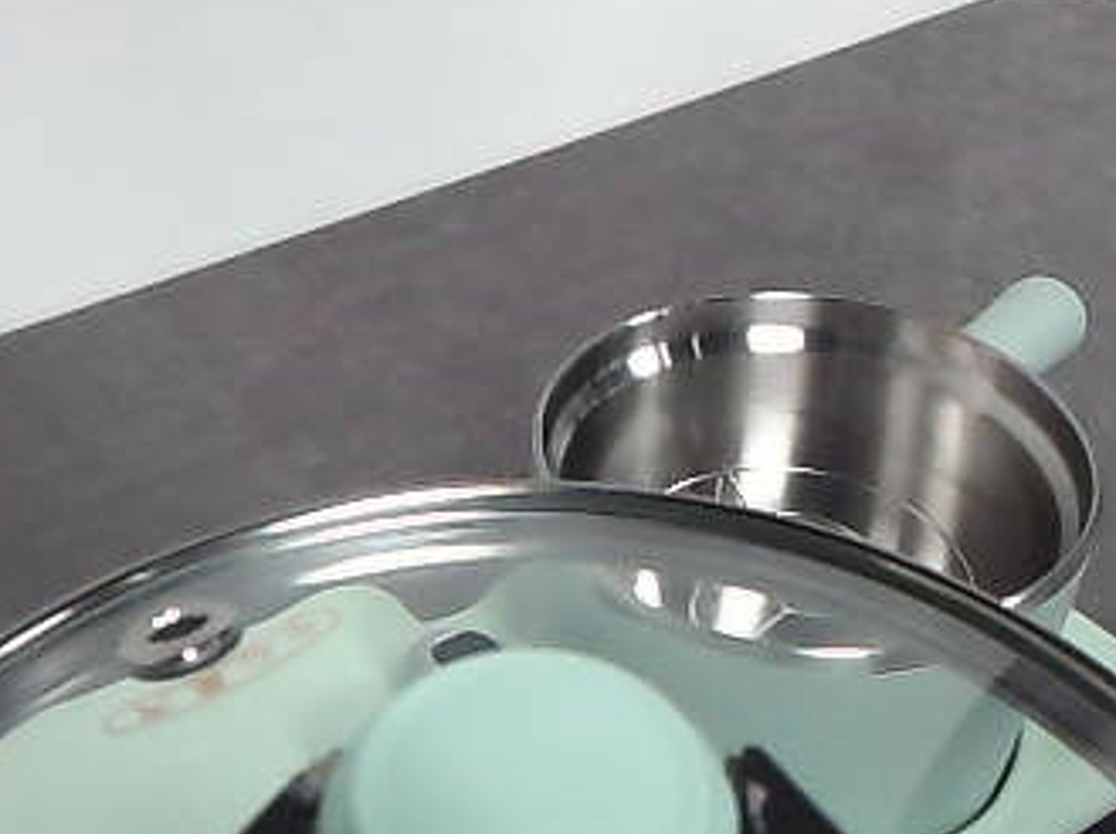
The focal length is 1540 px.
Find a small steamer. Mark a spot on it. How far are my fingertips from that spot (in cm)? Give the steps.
Where the fingertips would meet: pixel (543, 812), depth ≈ 12.3 cm
Small steamer: pixel (815, 445), depth ≈ 49.2 cm
Forward = object depth − fingertip depth = 49.2 − 12.3 = 36.9 cm
Right of the fingertips ≈ 9.0 cm
Down from the fingertips ≈ -2.8 cm
Total distance = √(forward² + right² + down²) = √(36.9² + 9.0² + (-2.8)²) = 38.1 cm
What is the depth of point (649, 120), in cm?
91.6
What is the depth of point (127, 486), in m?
0.644
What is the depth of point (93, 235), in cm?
74.4
